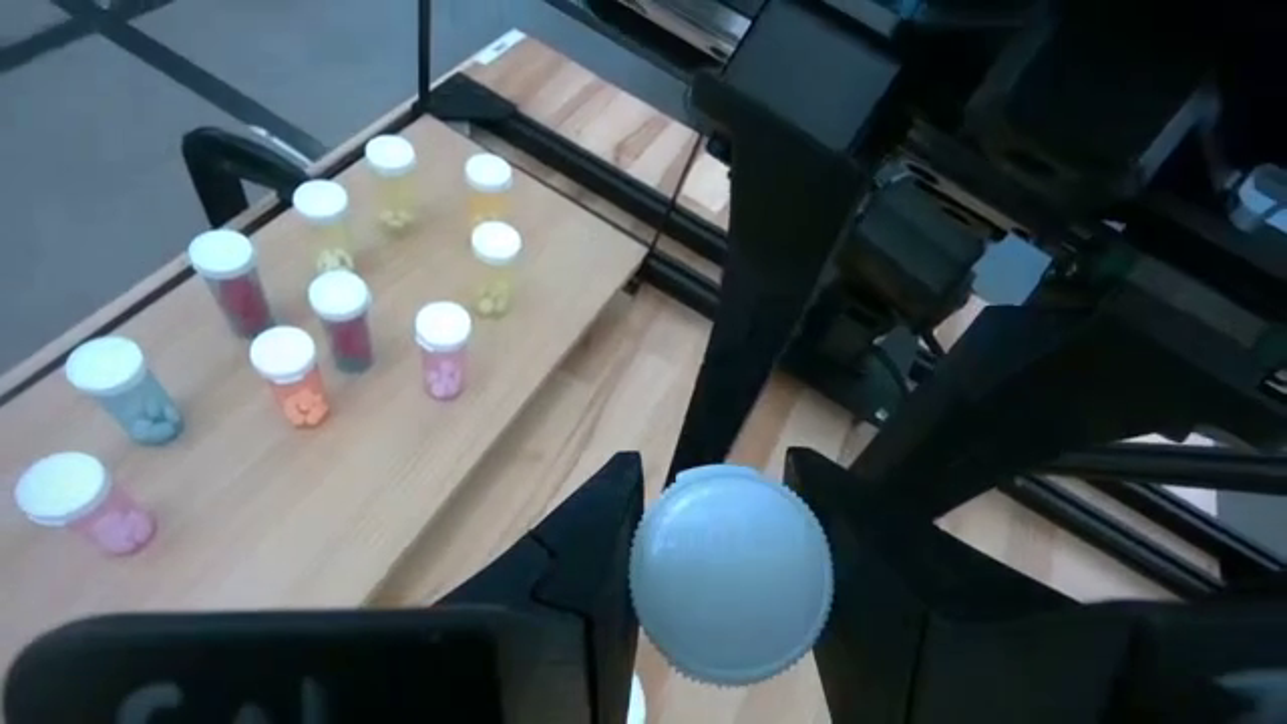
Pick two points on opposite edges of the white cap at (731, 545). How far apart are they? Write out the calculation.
True size ≈ 2.7 cm
Endpoints: (731, 465), (731, 686)
Size in pixels = 686 − 465 = 221 px
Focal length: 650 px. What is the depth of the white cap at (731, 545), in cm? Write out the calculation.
Depth = focal length × true size ÷ size in pixels = 650 × 2.7 ÷ 221 = 7.9 cm
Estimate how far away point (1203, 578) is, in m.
0.484
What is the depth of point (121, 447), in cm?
31.4
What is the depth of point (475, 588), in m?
0.064
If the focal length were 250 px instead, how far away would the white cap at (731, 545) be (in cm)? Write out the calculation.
Depth = focal length × true size ÷ size in pixels = 250 × 2.7 ÷ 221 = 3.1 cm
